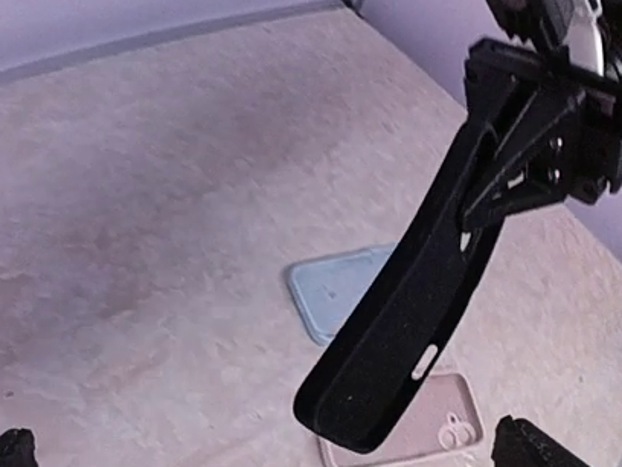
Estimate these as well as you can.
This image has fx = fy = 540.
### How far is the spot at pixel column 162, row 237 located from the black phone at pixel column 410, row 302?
28.1 cm

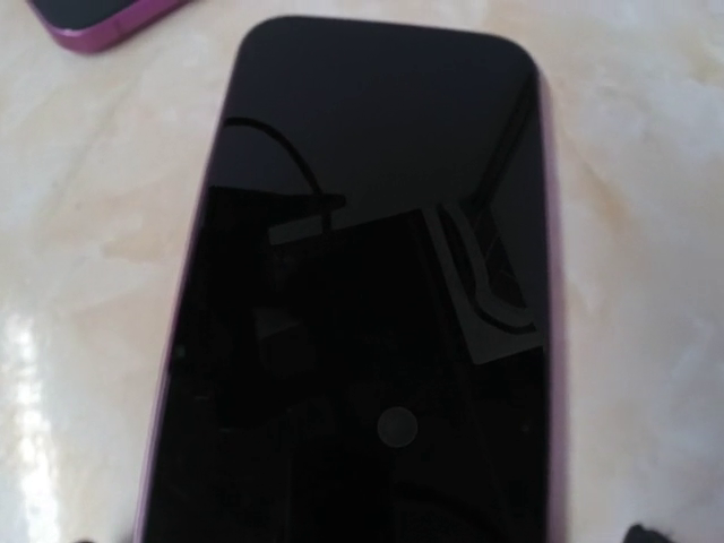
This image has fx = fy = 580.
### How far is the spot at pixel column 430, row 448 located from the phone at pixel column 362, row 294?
3.1 cm

